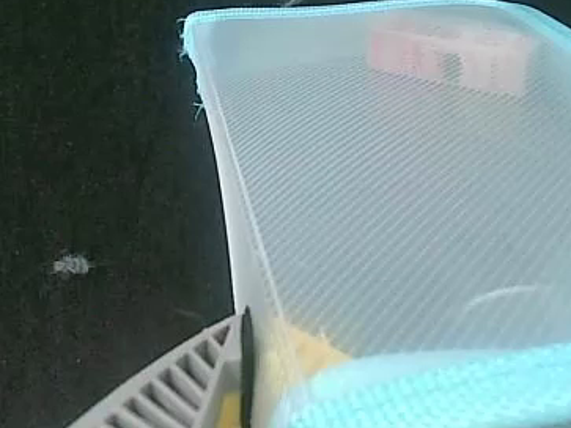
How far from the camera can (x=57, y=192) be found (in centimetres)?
28.4

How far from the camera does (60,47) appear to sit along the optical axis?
11.27 inches

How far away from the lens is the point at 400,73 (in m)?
0.262

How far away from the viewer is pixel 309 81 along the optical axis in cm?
25.8

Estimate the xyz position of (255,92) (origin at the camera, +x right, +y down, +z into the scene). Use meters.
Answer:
(-0.010, -0.043, 0.253)

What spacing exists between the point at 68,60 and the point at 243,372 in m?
0.200

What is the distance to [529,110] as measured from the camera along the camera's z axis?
0.237 m

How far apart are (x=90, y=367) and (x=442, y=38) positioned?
182mm

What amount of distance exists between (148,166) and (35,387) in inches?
3.77

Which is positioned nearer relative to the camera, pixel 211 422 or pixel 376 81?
pixel 211 422

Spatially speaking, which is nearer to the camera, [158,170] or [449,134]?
[449,134]

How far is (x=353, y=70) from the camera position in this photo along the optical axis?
0.861 ft

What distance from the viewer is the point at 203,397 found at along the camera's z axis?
110mm

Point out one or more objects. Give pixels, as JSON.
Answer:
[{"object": "translucent pouch", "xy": [466, 213]}]

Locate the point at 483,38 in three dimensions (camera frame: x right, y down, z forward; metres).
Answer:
(0.072, -0.064, 0.259)

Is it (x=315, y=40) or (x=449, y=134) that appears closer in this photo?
(x=449, y=134)

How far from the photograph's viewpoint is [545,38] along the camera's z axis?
0.256 m

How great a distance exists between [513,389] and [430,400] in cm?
1.2
